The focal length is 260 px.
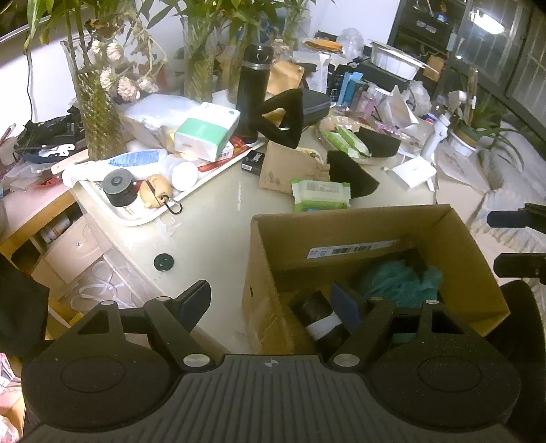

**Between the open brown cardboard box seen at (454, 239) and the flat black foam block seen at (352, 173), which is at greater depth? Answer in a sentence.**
That's the flat black foam block.

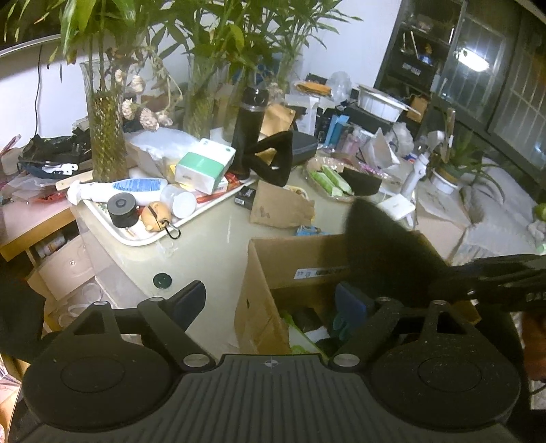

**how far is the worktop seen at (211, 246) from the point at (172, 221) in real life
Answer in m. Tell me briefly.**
About 0.090 m apart.

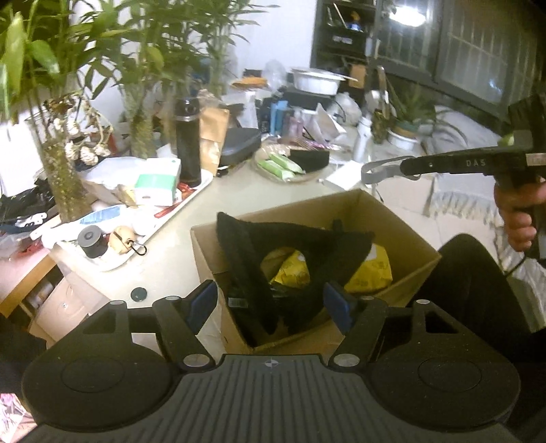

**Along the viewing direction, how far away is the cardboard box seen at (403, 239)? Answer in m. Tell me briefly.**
Estimated at 0.321 m.

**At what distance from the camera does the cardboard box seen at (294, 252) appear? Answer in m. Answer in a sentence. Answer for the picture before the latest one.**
It's about 0.284 m away.

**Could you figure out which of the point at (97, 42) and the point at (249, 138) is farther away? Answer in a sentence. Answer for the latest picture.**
The point at (249, 138) is further away.

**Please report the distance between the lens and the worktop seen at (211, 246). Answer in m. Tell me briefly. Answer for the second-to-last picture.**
Maybe 0.465 m.

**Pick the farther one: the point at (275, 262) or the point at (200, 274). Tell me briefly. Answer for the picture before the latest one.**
Farther: the point at (200, 274)

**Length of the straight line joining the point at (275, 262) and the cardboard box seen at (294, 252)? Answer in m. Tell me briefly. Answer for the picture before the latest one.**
Close to 0.024 m.

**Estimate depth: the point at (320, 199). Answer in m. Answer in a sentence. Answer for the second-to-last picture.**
Its depth is about 0.689 m.

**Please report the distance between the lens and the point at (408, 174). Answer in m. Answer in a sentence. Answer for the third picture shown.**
Its depth is about 0.246 m.

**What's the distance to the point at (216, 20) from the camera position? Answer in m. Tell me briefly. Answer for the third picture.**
Close to 0.698 m.

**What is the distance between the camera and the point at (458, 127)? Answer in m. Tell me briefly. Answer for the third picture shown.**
Roughly 1.450 m.

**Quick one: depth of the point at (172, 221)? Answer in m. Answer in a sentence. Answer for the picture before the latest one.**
It's 0.456 m away.

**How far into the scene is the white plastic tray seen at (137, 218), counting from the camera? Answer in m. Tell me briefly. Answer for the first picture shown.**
Approximately 0.388 m.

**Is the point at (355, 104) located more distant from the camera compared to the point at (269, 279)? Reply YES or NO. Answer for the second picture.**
YES.

